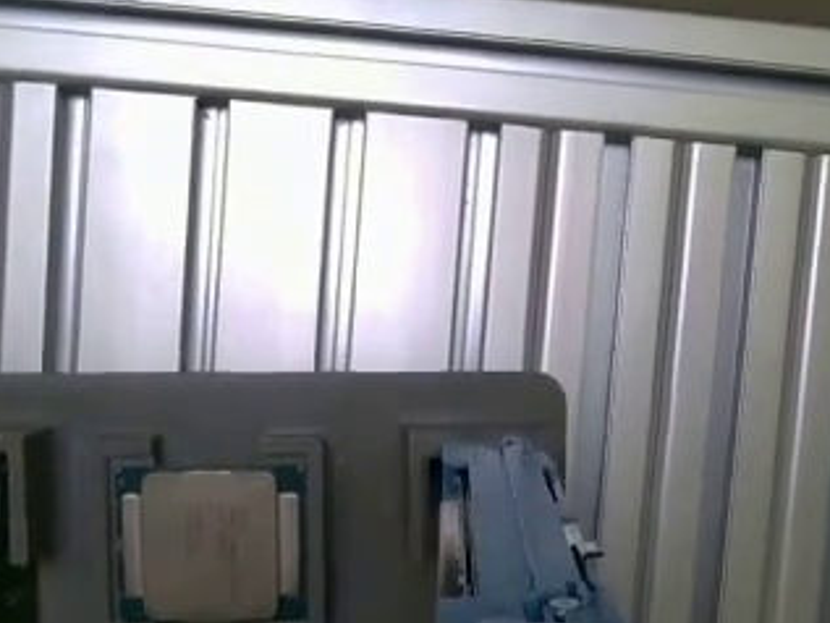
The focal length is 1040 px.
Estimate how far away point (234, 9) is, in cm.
28.9
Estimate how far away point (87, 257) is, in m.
0.293
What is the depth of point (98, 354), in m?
0.295
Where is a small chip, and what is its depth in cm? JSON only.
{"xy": [210, 522], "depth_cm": 28.0}
